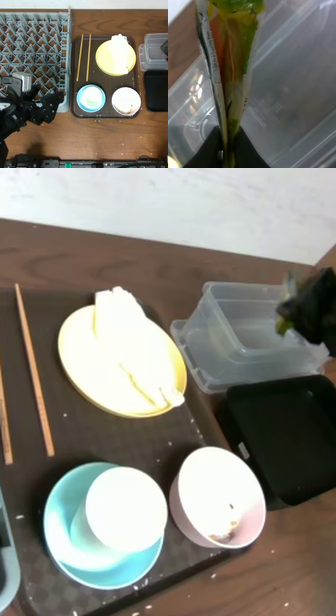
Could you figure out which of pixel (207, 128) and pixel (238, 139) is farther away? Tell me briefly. Probably pixel (207, 128).
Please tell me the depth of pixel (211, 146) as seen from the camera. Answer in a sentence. Its depth is about 6.5 cm.
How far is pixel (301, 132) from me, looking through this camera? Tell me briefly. Somewhere near 20.4 cm.
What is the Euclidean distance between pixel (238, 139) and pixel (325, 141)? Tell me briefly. Around 16.0 cm, point to point.
